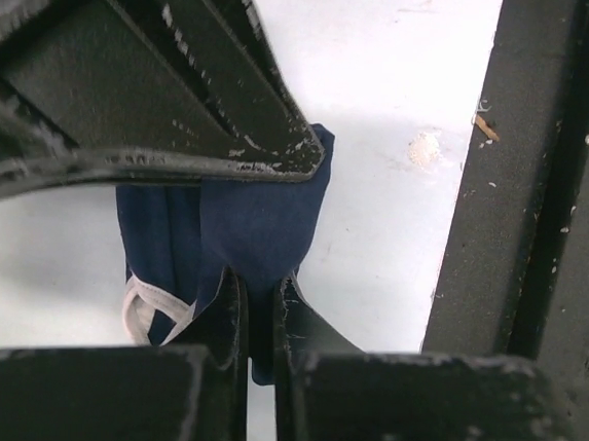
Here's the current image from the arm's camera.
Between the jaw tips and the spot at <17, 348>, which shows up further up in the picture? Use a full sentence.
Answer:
In the picture, the jaw tips appear further up.
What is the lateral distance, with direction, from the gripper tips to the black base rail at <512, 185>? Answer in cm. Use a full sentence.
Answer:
I need to move sideways to line up with the black base rail at <512, 185>, and the move is 9.8 cm to the right.
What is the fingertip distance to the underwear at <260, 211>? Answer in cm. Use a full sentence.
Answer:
The separation between the fingertips and the underwear at <260, 211> measures 3.3 cm.
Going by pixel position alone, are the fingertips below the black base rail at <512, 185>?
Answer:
Yes.
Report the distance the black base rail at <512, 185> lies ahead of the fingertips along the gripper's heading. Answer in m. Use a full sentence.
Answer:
Along where the gripper points, the separation between its tips and the black base rail at <512, 185> is 0.031 m.
